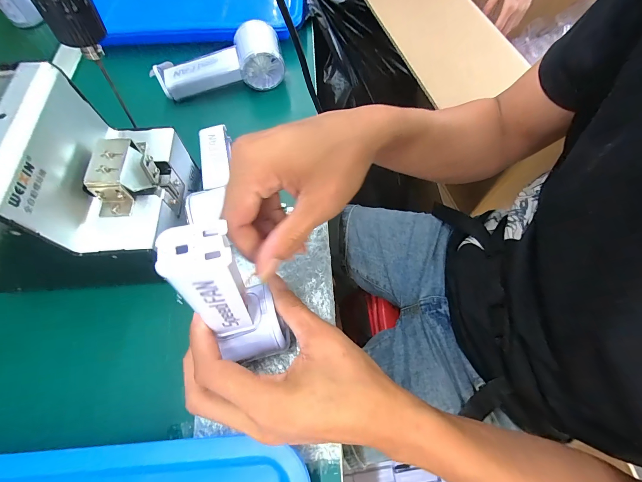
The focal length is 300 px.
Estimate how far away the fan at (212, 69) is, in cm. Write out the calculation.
Opposite edges: (163, 92), (278, 38)
Actual span ≈ 16.1 cm
Span in the image = √((278 − 163)² + (92 − 38)²) = 127 px
Depth = focal length × actual span ÷ span in the image = 300 × 16.1 ÷ 127 = 38.0 cm
